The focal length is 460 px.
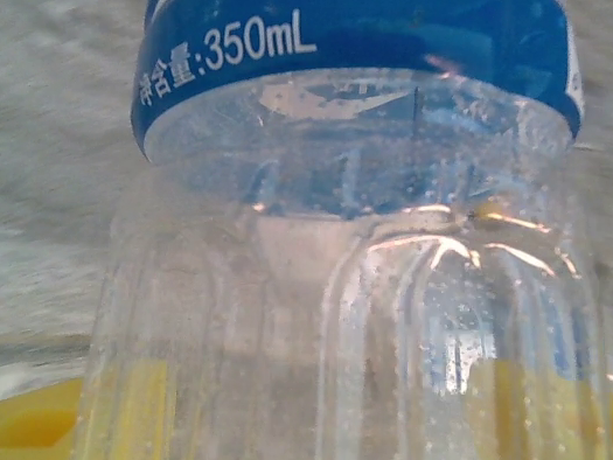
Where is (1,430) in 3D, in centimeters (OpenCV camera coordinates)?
(-4.2, 2.8, 6.4)

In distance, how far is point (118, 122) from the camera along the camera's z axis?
0.791 ft

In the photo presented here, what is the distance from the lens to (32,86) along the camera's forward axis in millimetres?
229

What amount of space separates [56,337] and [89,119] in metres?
0.11

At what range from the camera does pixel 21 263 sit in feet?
0.68

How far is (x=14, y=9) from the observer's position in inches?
9.25

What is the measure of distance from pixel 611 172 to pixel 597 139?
0.03 metres

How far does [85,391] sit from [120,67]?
22.1 centimetres

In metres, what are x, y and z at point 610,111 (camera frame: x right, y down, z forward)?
(0.297, -0.116, 0.437)

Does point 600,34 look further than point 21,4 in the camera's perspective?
Yes

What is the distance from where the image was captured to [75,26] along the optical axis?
9.67 inches

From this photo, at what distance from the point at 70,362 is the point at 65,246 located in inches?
2.08

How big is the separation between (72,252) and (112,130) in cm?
6.8

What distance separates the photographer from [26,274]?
8.15 inches

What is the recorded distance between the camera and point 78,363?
0.21 m

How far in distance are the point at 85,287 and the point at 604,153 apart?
0.44 meters

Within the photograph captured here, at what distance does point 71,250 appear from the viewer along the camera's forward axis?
0.712ft

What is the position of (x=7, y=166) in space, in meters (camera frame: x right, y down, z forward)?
(-0.141, -0.030, 0.215)

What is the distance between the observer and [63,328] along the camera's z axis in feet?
0.68
